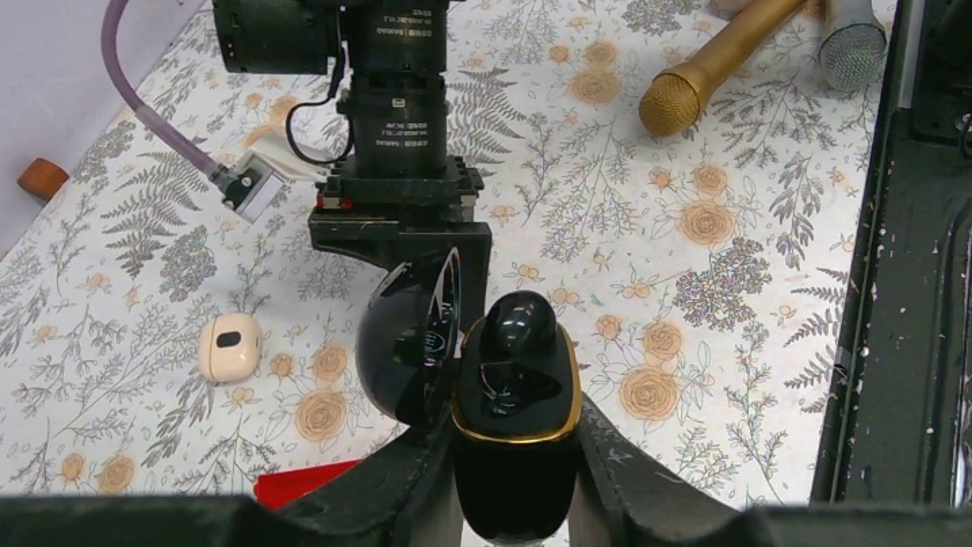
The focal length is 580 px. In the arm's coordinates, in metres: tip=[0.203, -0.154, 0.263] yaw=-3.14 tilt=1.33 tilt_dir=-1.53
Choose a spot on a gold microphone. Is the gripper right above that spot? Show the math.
Gold microphone: pixel (682, 87)
Going straight down, the gripper lands at: (515, 403)
Offset right in the picture: about 0.099 m
Offset up in the picture: about 0.320 m
Picture right, in the arm's axes = (cos(yaw), sin(yaw)) = (cos(-3.14), sin(-3.14)) = (-1.000, -0.002)
Picture up, in the arm's axes = (-sin(yaw), cos(yaw)) = (0.002, -1.000)
Move = offset right * picture right + offset up * picture up = 0.099 * (-1.000, -0.002) + 0.320 * (0.002, -1.000) = (-0.098, -0.320) m
Target = tip + move = (0.203, -0.154) + (-0.098, -0.320) = (0.105, -0.474) m
Distance to move = sqrt((-0.098)^2 + (-0.320)^2) = 0.335 m
Lined up (within 0.02 m)? 0.335 >= 0.02, so no
